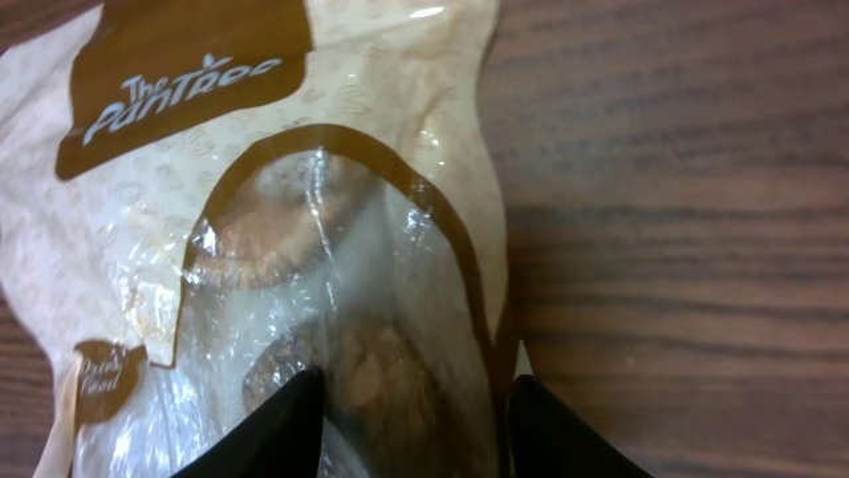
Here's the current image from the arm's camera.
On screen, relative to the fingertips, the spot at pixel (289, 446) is lower.
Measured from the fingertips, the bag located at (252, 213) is 2.4 inches away.
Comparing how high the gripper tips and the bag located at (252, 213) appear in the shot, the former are lower.
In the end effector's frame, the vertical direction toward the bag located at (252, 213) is up.
